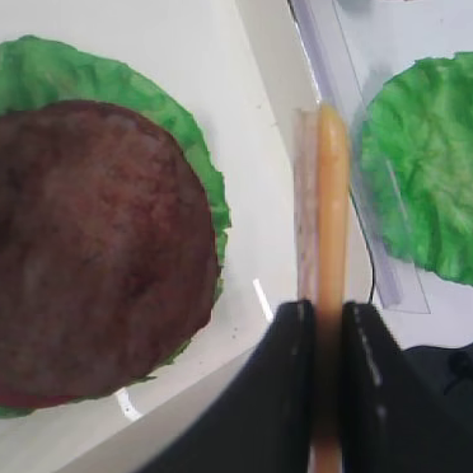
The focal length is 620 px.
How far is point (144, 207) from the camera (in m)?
0.201
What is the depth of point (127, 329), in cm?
19.4
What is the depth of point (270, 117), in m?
0.282
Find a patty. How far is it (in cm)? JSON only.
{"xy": [69, 270], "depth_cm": 18.5}
